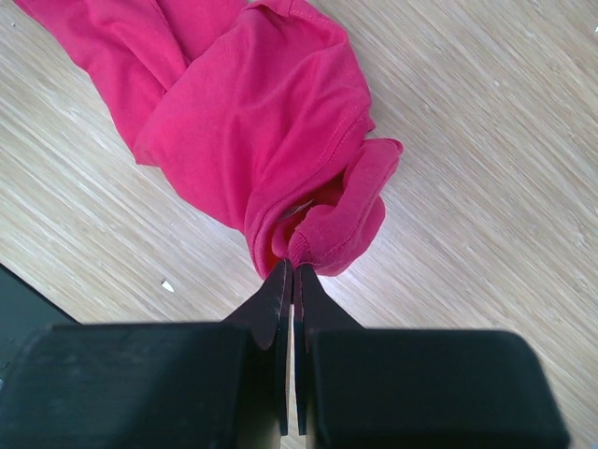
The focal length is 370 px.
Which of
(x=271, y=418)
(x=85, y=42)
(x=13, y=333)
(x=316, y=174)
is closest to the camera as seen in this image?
(x=271, y=418)

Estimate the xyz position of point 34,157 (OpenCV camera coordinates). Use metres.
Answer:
(-0.242, -0.060, 0.329)

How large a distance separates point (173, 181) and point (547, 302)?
0.34 metres

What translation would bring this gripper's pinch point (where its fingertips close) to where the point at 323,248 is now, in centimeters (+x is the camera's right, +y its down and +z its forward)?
(1.3, -0.8, 0.7)

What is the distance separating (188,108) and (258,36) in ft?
0.23

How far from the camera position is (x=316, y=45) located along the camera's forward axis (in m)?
0.27

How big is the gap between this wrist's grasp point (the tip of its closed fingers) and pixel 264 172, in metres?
0.12

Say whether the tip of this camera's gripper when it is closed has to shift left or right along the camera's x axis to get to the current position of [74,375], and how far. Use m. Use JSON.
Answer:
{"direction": "left", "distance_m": 0.017}

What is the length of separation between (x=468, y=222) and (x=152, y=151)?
26.7 cm

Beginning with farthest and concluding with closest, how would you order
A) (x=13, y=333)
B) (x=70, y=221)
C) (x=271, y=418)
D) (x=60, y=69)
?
(x=13, y=333), (x=70, y=221), (x=60, y=69), (x=271, y=418)

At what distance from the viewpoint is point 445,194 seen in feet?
1.03

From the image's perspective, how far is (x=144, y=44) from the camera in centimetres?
27.9

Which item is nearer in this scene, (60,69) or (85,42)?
(85,42)

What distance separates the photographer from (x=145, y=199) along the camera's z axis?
332 mm

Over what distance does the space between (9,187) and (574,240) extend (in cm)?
51.4

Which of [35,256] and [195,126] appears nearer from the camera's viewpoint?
[195,126]

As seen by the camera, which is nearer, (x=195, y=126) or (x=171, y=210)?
(x=195, y=126)

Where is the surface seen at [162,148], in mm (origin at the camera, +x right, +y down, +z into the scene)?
(-101, -55, 265)

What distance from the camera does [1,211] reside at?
1.124 feet

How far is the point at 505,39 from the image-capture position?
285 millimetres

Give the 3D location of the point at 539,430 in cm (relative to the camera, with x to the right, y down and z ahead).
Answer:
(1.9, 1.7, 2.9)

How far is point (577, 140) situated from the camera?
29.9 cm

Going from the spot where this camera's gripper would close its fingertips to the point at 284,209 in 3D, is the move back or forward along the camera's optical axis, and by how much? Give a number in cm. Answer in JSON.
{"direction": "forward", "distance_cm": 8.4}

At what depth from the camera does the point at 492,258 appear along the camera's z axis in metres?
0.33

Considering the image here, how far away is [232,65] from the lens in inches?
9.93

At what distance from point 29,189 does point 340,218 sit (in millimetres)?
318

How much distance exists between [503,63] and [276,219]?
0.739 ft
